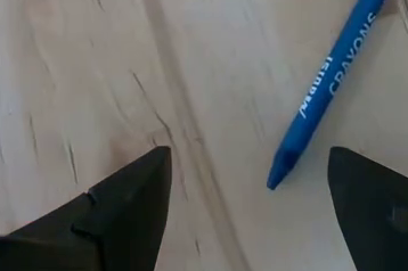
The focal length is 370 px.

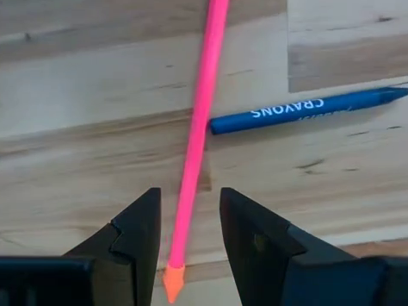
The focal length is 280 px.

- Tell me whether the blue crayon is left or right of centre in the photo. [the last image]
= right
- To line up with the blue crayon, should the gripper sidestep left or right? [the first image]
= right
